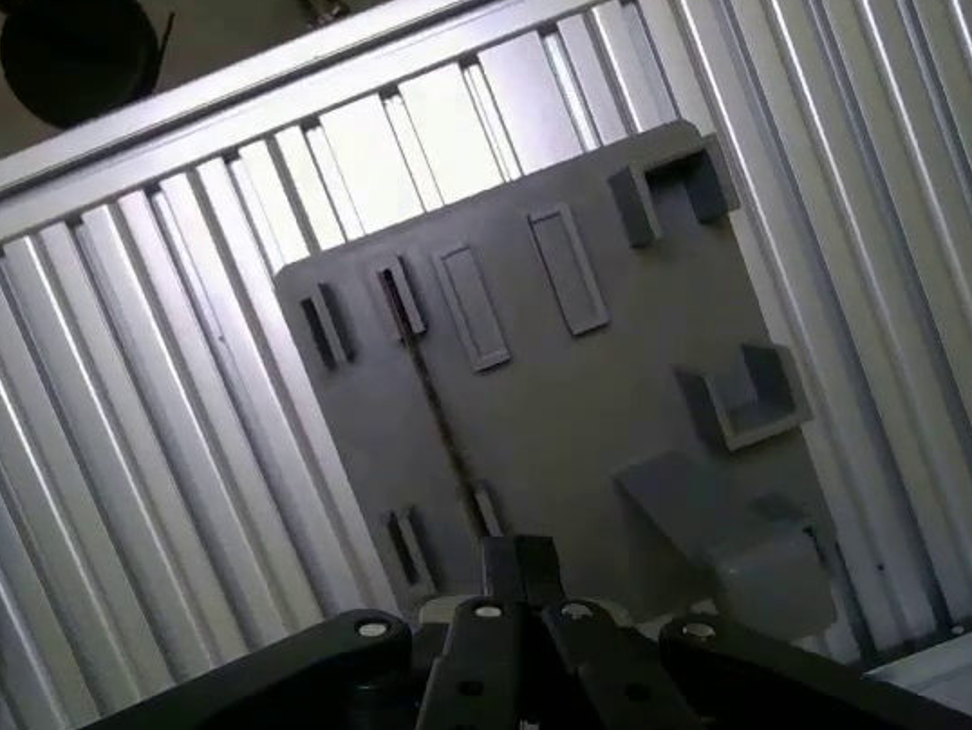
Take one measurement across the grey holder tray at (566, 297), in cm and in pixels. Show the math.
Real span: about 21.4 cm
Edges: (487, 191), (646, 616)
Apparent span = sqrt((646 - 487)^2 + (616 - 191)^2) = 454 px
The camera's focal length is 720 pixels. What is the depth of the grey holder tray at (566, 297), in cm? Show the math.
Distance from the camera = focal length * real span / apparent span = 720 * 21.4 / 454 = 33.9 cm
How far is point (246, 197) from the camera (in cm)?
33.1
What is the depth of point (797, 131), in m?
0.330
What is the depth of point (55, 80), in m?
1.095
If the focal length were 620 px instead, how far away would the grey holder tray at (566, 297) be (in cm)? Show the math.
Distance from the camera = focal length * real span / apparent span = 620 * 21.4 / 454 = 29.2 cm
